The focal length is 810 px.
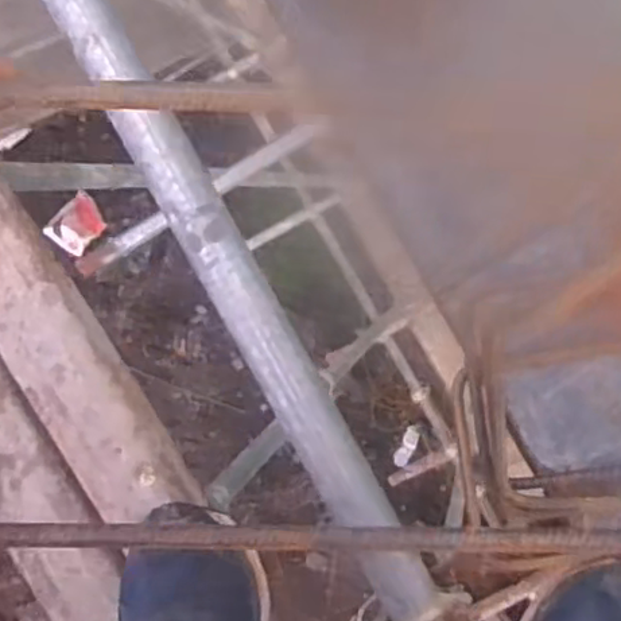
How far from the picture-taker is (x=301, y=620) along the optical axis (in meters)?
0.711

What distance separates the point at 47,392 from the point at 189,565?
7.72 inches

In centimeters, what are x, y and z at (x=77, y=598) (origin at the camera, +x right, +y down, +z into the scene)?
(-20.1, 24.9, 68.3)

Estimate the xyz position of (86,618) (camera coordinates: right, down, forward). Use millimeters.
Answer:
(-193, 266, 682)

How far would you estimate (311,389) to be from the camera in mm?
657

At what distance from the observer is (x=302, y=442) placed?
64.6 cm

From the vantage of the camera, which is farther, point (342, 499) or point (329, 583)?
point (329, 583)

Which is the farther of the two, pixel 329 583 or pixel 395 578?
pixel 329 583

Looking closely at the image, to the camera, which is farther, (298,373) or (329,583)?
(329,583)

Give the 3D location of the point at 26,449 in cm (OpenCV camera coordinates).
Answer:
(-24.3, 11.9, 68.5)

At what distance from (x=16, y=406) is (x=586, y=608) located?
1.611 ft

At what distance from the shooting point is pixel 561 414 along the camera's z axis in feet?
2.128

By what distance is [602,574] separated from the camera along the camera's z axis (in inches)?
24.40

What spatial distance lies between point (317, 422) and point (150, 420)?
0.146m

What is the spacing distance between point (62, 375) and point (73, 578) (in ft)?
0.573

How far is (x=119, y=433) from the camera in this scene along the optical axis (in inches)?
26.65

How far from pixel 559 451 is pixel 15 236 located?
479mm

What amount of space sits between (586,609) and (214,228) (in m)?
0.414

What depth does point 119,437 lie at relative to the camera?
0.677 metres

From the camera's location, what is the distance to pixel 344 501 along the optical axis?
0.655 metres

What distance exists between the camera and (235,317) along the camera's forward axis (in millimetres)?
645
